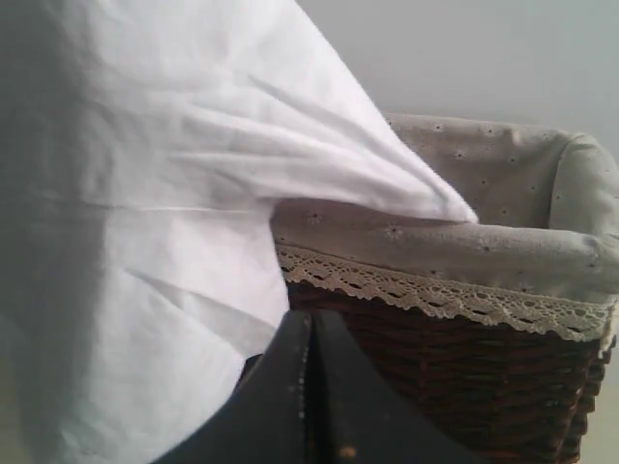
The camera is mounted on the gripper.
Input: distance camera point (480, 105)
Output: 44.4 centimeters.
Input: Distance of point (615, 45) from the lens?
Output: 39.7 centimeters.
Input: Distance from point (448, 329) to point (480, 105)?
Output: 25.0 centimeters.
